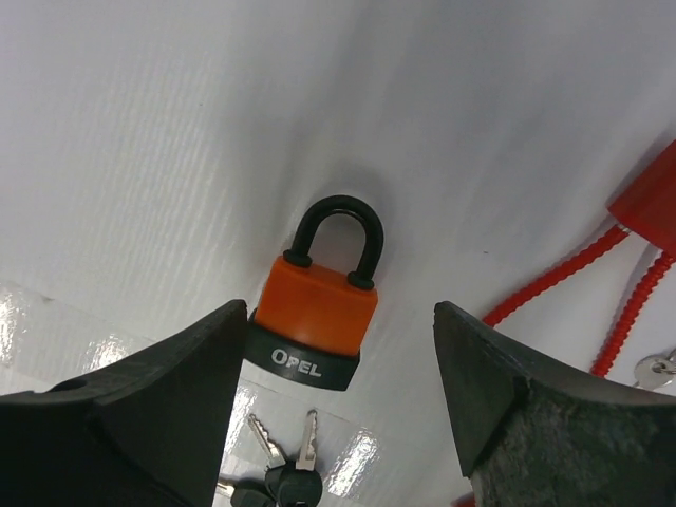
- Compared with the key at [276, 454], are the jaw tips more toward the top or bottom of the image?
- Top
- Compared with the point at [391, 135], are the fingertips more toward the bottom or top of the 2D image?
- Bottom
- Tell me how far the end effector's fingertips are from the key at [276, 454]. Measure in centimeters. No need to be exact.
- About 10 centimeters
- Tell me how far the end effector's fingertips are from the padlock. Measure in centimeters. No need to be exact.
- About 1 centimeter
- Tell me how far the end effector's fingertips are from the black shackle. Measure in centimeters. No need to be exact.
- About 4 centimeters
